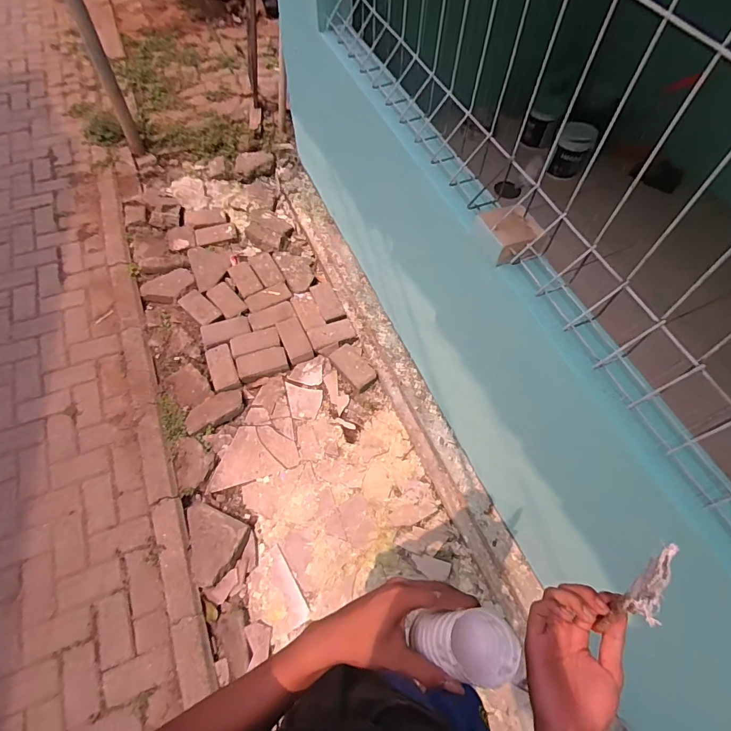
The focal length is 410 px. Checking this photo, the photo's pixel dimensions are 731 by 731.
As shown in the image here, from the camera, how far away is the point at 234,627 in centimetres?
126.5

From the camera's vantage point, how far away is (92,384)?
1624 millimetres

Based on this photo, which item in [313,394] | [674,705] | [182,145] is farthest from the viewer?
[182,145]

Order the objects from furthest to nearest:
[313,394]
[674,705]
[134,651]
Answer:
[313,394]
[134,651]
[674,705]

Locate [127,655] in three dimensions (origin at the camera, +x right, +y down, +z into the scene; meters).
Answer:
(-0.706, 0.866, 1.189)

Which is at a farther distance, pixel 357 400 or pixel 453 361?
pixel 357 400

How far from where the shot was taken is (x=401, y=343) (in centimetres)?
184.1

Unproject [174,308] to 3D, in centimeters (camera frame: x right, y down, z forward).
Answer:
(-86.7, -25.4, 187.3)

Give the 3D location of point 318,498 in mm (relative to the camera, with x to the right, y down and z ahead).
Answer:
(-174, 496, 1499)

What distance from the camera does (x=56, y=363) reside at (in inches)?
65.08

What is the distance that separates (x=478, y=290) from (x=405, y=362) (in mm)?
697

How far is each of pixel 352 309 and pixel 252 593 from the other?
122.1 centimetres

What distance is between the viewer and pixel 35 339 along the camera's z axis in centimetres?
172.3

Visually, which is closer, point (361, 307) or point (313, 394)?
point (313, 394)

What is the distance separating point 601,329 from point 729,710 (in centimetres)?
88.4

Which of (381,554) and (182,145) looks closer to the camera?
(381,554)

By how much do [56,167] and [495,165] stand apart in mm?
2310

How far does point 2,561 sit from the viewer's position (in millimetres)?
1283

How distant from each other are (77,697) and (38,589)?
0.343 metres

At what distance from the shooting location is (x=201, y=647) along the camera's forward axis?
3.985 feet

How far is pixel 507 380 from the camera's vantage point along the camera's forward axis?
123.2 centimetres

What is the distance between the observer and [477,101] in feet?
3.331

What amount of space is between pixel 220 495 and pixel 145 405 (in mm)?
479
